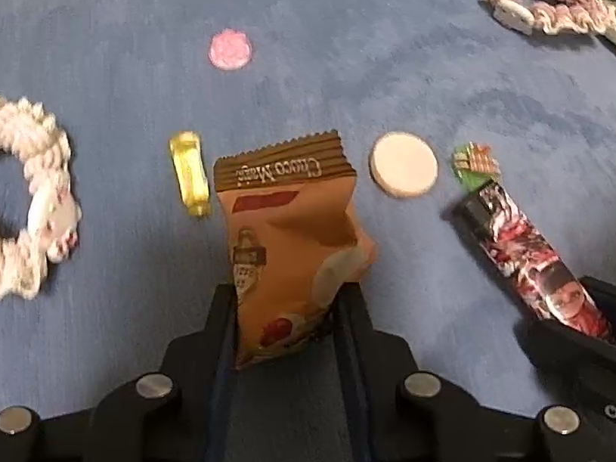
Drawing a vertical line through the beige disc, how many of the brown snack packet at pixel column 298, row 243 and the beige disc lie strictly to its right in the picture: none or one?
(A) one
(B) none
(B)
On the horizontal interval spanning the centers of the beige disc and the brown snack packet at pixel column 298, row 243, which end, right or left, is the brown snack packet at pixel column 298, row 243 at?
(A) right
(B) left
(B)
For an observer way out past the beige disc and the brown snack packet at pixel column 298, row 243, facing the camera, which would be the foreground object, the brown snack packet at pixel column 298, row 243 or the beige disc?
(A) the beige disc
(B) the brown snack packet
(A)
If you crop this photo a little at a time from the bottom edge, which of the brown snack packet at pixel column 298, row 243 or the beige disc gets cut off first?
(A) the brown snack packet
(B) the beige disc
(A)
